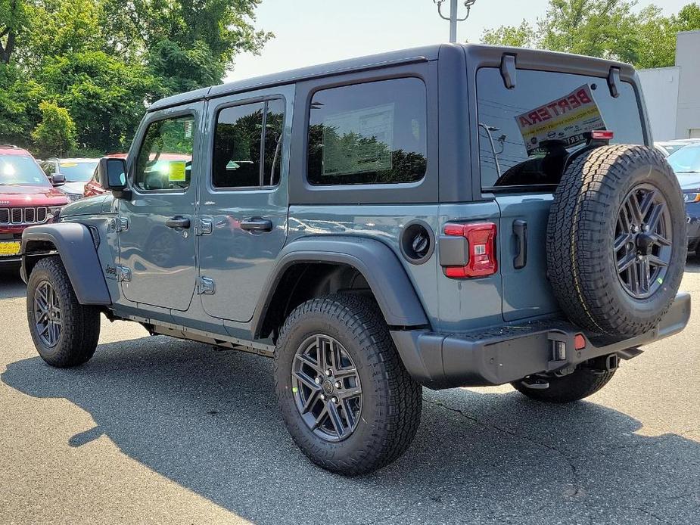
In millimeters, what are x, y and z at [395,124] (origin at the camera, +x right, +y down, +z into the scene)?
(208, -633, 3303)

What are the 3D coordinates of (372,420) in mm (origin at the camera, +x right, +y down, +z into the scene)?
(101, 705, 3207)

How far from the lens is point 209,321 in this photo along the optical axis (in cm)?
427

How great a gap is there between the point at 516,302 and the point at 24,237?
4.02m

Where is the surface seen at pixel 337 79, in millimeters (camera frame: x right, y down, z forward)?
(-63, -899, 3545)

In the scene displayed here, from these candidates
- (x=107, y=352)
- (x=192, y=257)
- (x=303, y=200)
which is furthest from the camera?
(x=107, y=352)

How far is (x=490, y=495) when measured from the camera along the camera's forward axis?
10.6 ft

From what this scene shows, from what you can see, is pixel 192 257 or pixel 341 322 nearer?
pixel 341 322

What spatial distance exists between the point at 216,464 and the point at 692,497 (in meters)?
2.21

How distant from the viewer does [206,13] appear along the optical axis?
133ft

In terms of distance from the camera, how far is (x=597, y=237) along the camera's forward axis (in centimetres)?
294

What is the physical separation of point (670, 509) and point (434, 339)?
123 cm

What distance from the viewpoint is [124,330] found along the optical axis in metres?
6.86

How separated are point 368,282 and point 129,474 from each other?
154cm

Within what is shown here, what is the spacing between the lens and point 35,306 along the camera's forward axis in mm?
5629

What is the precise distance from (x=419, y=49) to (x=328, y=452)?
1911 mm

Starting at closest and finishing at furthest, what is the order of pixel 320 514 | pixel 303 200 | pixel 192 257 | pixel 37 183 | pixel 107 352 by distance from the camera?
pixel 320 514 → pixel 303 200 → pixel 192 257 → pixel 107 352 → pixel 37 183

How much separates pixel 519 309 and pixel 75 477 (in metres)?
2.26

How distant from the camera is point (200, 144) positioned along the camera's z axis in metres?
4.33

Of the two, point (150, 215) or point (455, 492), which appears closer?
point (455, 492)

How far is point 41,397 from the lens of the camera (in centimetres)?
476

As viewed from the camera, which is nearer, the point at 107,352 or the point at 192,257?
the point at 192,257

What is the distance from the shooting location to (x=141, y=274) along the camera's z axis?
474 centimetres
